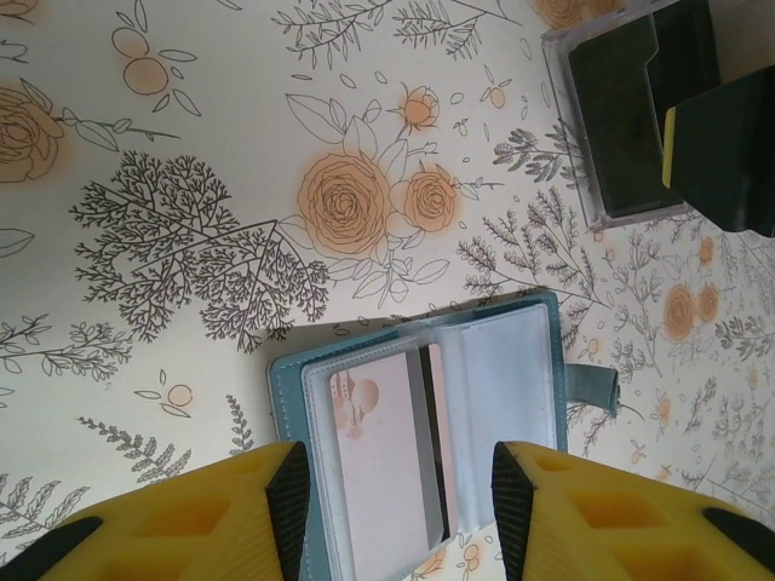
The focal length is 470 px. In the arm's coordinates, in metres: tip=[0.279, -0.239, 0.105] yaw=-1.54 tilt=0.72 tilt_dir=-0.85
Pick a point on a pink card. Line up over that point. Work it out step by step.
Pink card: at (375, 472)
Spot straight below the gripper: (266, 389)
Error right in the image ~ 0.041 m
Error up in the image ~ -0.037 m
Image right, in the arm's axes = (cos(yaw), sin(yaw)) = (cos(-1.54), sin(-1.54)) = (0.031, -1.000)
Image up, in the arm's axes = (-sin(yaw), cos(yaw)) = (1.000, 0.031)
Move = error right * image right + error up * image up = 0.041 * (0.031, -1.000) + (-0.037) * (1.000, 0.031) = (-0.036, -0.042) m
New position = tip + move = (0.279, -0.239) + (-0.036, -0.042) = (0.243, -0.281) m
Length of the move = sqrt((-0.036)**2 + (-0.042)**2) = 0.055 m
Already lined up (within 0.02 m)? 0.055 >= 0.02, so no
